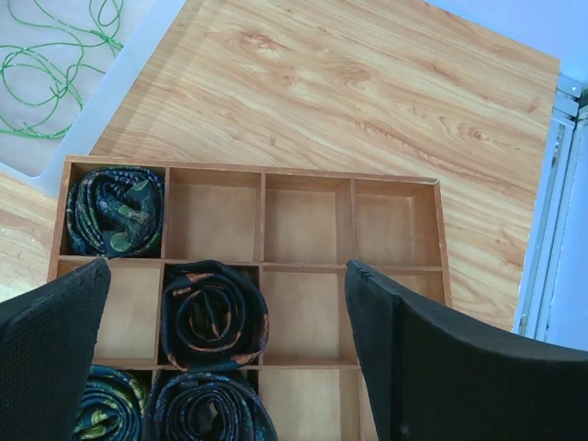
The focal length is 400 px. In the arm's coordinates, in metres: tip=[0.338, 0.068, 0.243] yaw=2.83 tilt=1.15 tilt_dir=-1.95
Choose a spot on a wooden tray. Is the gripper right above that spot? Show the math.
Wooden tray: pixel (283, 222)
Going straight down, the gripper lands at: (205, 303)
Error right in the image ~ 0.076 m
Error up in the image ~ 0.082 m
Image right, in the arm's axes = (cos(yaw), sin(yaw)) = (cos(2.83), sin(2.83)) = (-0.952, 0.307)
Image up, in the arm's axes = (-sin(yaw), cos(yaw)) = (-0.307, -0.952)
Move = error right * image right + error up * image up = 0.076 * (-0.952, 0.307) + 0.082 * (-0.307, -0.952) = (-0.098, -0.055) m
Goal = tip + move = (0.338, 0.068) + (-0.098, -0.055) = (0.240, 0.013) m
Distance to move = sqrt((-0.098)**2 + (-0.055)**2) = 0.112 m
Lined up (within 0.02 m)? 0.112 >= 0.02, so no
